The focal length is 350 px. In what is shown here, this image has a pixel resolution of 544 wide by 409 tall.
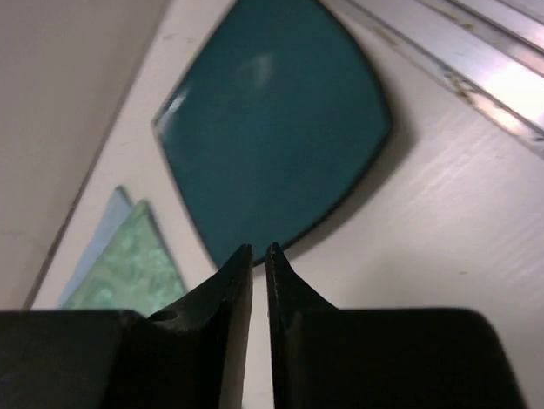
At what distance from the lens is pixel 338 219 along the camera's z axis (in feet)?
0.727

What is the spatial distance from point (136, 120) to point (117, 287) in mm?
187

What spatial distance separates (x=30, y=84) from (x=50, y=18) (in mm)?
76

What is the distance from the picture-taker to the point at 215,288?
0.095 m

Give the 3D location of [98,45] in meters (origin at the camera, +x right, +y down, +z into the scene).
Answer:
(-0.194, -0.178, 0.383)

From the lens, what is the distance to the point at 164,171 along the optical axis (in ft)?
1.133

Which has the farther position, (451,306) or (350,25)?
(350,25)

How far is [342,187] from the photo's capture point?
20.3 cm

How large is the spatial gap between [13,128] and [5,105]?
31 mm

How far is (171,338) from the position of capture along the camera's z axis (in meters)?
0.042

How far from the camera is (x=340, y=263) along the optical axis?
0.716ft

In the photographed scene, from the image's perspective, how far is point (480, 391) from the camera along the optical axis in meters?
0.029

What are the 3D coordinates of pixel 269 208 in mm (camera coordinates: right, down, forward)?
(-2, 3, 237)

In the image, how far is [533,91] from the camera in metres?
0.161

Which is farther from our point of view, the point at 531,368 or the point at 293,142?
the point at 293,142

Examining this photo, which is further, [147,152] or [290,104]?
[147,152]

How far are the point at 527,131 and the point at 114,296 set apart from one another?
39.5 cm
